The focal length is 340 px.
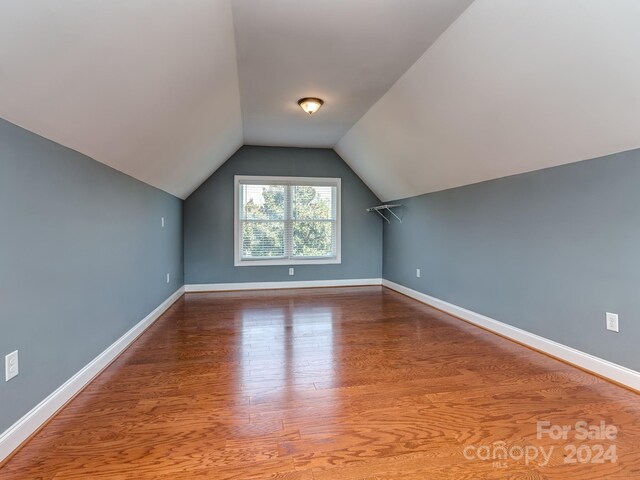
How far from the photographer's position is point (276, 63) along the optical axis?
9.50ft

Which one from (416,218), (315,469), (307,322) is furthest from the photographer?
(416,218)

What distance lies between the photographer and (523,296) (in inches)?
121

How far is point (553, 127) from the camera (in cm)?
243

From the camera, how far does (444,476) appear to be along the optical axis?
1.44 meters

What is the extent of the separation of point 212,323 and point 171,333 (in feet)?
1.50

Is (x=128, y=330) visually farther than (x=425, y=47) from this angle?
Yes

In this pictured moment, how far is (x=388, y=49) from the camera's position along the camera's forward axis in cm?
264

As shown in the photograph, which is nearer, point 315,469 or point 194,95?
point 315,469

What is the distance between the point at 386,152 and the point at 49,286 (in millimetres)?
3827

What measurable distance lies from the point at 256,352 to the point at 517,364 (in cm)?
208

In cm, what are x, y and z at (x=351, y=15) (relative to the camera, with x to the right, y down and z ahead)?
(21, -149, 224)

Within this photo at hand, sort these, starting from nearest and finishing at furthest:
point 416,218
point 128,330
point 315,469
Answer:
point 315,469 < point 128,330 < point 416,218

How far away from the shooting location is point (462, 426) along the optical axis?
1.78 metres

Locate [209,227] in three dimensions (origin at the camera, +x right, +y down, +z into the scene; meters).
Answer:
(-1.81, -0.21, 5.55)

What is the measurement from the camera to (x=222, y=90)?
309 cm

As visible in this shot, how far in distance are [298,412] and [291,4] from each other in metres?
2.50

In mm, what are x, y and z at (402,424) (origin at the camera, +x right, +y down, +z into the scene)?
(442, 989, 1811)

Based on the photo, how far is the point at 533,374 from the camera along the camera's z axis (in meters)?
2.42

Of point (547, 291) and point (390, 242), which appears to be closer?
point (547, 291)

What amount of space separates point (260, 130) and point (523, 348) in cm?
405

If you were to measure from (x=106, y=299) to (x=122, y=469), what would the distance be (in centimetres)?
150

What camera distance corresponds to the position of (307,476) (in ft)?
4.74
